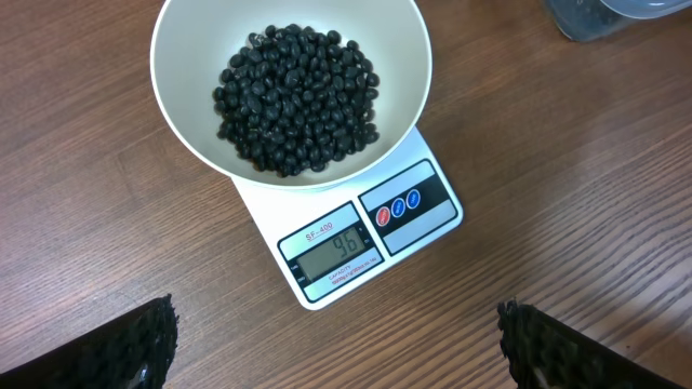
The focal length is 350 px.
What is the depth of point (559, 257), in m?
0.31
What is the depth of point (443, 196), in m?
0.29
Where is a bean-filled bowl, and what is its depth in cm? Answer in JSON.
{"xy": [289, 131], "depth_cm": 25.4}
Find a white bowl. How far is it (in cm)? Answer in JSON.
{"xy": [202, 28], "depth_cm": 24.0}
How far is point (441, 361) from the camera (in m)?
0.29
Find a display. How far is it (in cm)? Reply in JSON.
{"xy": [344, 246], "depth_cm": 27.9}
